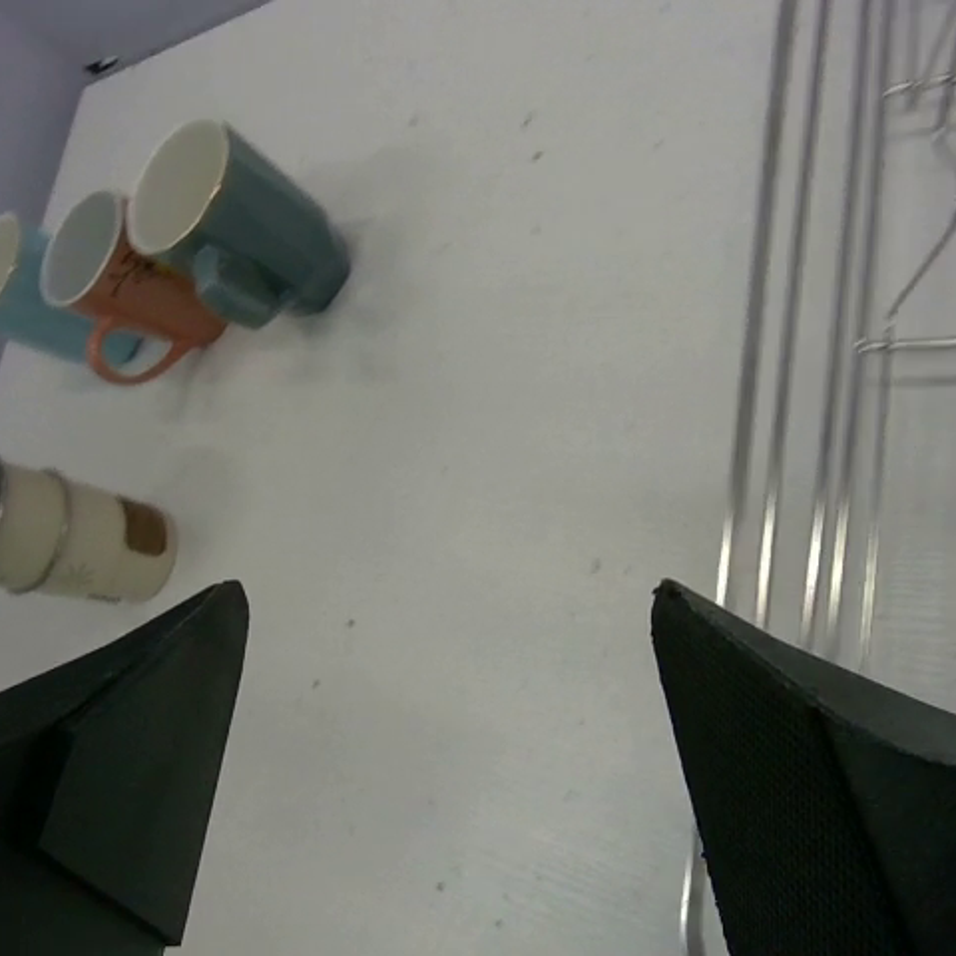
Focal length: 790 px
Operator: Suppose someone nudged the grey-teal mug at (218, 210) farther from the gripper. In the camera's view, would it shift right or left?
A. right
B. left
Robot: B. left
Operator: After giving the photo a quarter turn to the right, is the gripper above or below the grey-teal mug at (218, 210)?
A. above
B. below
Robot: B. below
